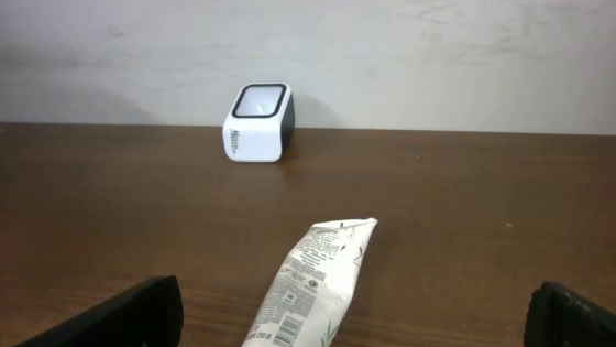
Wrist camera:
Question: hmm, the barcode at pixel (289, 328)... left of my hand or right?
Answer: left

Question: Point the gripper at the barcode at pixel (289, 328): going by the camera picture, up or down?
Answer: down

Question: How far ahead of the fingertips, along the gripper's axis, is the barcode at pixel (289, 328)? Answer in cm. Leave out the unit.
Answer: 9.9

